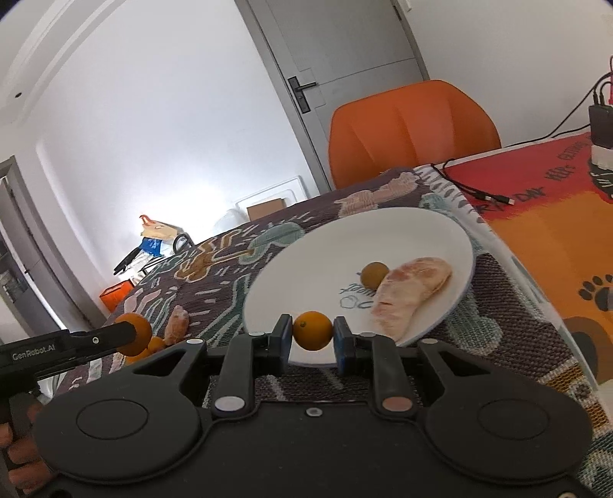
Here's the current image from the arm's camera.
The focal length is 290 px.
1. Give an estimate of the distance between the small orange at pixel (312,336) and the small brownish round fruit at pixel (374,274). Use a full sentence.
The small orange at pixel (312,336) and the small brownish round fruit at pixel (374,274) are 136 mm apart.
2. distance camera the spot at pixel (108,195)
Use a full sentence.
Seen from the camera, the spot at pixel (108,195) lies at a depth of 1834 mm.
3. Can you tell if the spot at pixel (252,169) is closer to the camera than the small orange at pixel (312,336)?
no
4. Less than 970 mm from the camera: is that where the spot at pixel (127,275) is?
no
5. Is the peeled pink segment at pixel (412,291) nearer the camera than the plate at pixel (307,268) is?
yes
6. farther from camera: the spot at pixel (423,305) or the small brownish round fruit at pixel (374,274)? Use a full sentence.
Measured from the camera, the farther of the spot at pixel (423,305) and the small brownish round fruit at pixel (374,274) is the small brownish round fruit at pixel (374,274).
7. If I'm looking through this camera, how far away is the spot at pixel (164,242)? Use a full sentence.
The camera sees the spot at pixel (164,242) at a depth of 1778 mm.
